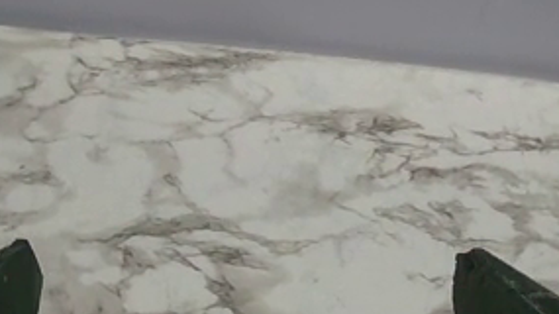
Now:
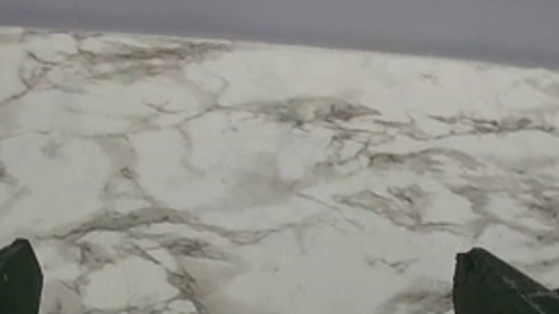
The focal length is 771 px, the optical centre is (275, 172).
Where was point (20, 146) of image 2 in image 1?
[67, 149]
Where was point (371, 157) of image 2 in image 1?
[413, 171]
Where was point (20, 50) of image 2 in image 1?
[69, 55]
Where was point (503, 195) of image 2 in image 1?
[545, 213]
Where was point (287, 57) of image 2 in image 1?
[331, 69]
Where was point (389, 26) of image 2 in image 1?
[434, 40]
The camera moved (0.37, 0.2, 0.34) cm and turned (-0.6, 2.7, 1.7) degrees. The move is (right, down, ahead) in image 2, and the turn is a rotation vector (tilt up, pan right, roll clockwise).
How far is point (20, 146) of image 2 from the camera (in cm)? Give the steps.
Match in image 1: (67, 149)
Lens distortion: small
Without the rotation = (67, 149) rotated by (0.6, -2.7, -1.7) degrees = (27, 147)
Parallax in x = 27 - 20 = 7 px, too small to triangulate
Depth by eye ~ 55.9 cm
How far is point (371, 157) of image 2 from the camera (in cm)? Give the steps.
Match in image 1: (413, 171)
Lens distortion: small
Without the rotation = (413, 171) rotated by (0.6, -2.7, -1.7) degrees = (376, 159)
Parallax in x = 376 - 371 = 5 px, too small to triangulate
Depth by eye ~ 57.8 cm
